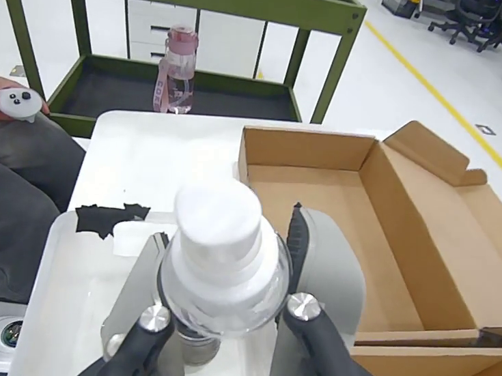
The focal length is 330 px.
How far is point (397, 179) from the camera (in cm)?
44.8
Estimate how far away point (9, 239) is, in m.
0.532
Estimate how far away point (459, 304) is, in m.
0.331
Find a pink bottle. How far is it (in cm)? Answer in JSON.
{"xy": [174, 87], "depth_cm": 89.2}
